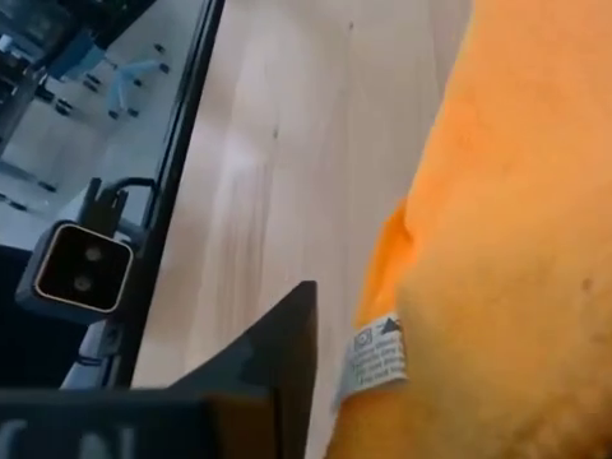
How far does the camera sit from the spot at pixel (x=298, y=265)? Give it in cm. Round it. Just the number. 18
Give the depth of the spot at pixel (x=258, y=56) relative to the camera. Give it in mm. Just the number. 294
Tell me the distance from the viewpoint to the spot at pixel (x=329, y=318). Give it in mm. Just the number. 160
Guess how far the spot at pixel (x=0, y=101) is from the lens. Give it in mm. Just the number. 2716
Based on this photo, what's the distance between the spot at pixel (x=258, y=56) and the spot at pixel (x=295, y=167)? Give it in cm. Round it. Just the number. 12
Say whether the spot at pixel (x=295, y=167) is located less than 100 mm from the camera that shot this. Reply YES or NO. NO
